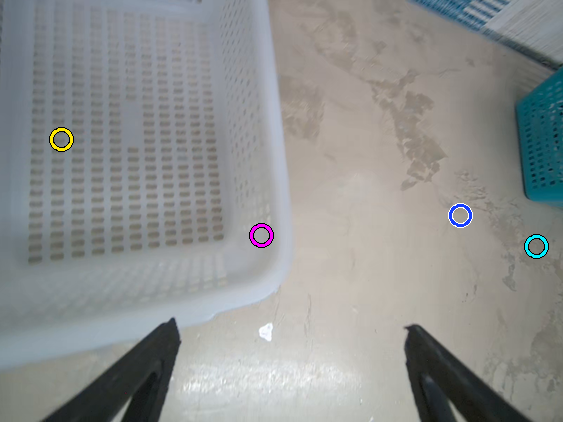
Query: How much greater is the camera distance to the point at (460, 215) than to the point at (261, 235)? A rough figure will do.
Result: Close to 0.17 meters.
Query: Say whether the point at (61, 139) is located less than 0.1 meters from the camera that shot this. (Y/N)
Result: N
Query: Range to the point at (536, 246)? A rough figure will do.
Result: It's 0.41 meters away.
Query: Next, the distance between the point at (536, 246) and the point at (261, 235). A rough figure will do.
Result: approx 0.53 meters
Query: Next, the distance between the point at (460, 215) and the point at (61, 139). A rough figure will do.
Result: approx 0.53 meters
